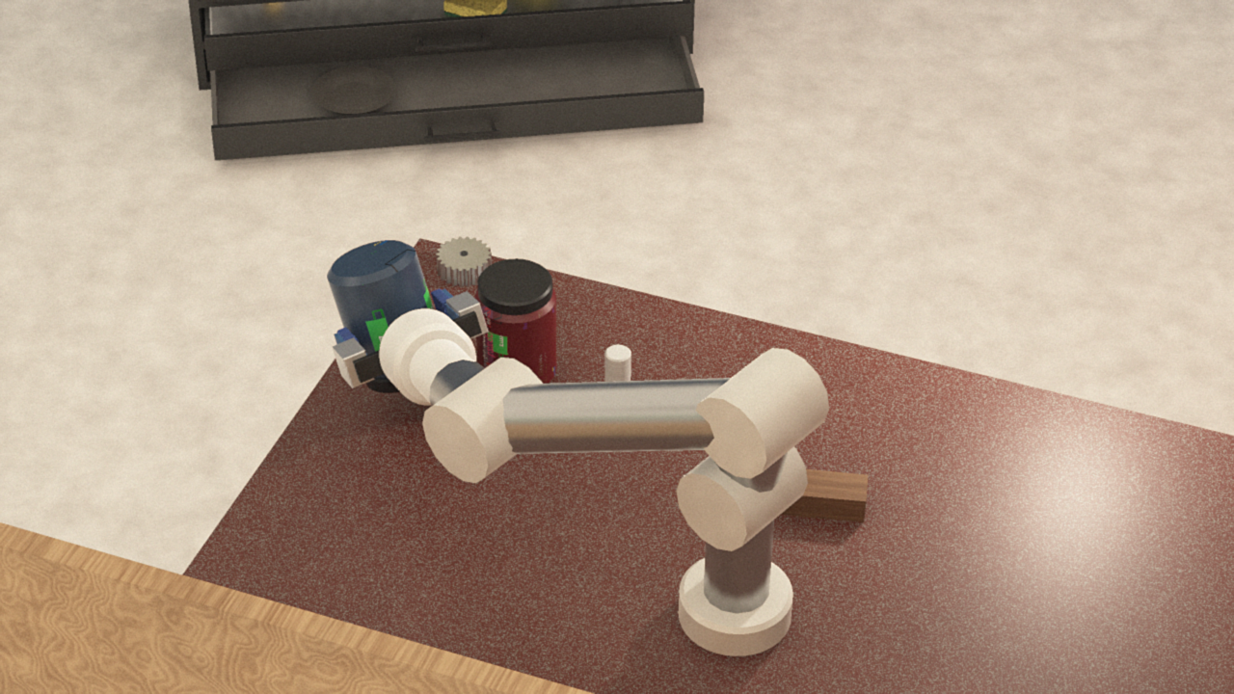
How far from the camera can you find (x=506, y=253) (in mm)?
3975

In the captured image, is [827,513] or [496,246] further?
[496,246]

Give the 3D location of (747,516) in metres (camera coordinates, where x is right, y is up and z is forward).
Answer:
(0.105, -0.136, 2.005)

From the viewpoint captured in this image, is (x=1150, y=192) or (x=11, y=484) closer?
(x=11, y=484)

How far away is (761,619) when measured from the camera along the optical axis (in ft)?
6.902

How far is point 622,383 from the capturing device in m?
2.018

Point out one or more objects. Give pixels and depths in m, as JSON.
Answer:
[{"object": "gear", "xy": [463, 260], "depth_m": 2.491}]

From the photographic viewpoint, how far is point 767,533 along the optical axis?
206.1 centimetres

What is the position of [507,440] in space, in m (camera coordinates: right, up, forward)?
(-0.089, -0.076, 2.033)

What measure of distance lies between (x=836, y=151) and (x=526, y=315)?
196.2cm

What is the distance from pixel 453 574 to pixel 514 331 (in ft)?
0.827

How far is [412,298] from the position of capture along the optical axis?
7.419 feet

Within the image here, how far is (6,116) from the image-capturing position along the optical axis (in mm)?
4248

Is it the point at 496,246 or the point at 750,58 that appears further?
the point at 750,58

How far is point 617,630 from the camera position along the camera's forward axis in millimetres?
2140

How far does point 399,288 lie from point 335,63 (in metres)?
2.164

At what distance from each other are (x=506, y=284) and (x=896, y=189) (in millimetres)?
1896

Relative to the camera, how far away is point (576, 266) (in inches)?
155.60
